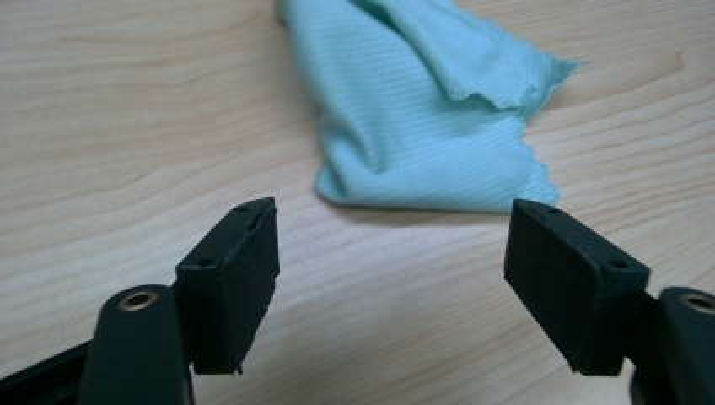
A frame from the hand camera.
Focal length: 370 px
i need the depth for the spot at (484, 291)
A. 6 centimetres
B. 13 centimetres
B
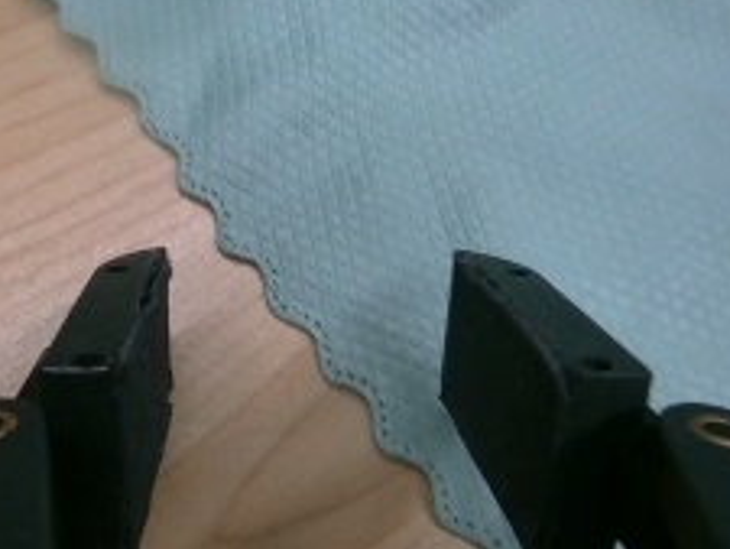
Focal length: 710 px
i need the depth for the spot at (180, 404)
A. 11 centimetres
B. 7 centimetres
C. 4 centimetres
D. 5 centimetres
A
